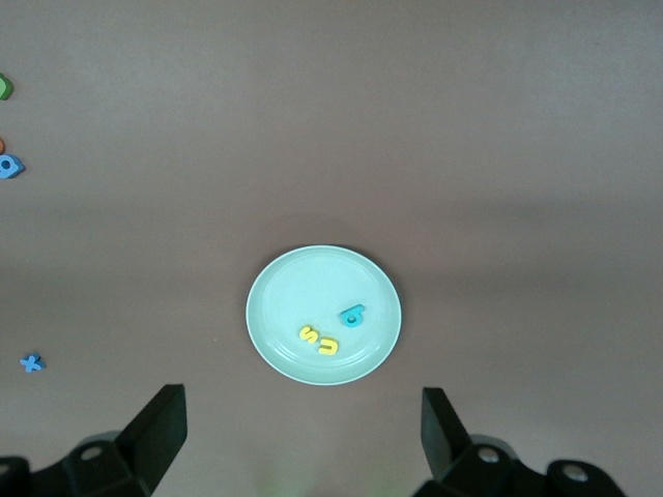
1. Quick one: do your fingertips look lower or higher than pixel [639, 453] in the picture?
higher
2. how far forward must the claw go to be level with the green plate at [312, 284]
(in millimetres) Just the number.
355
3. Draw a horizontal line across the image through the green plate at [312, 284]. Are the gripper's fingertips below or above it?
below
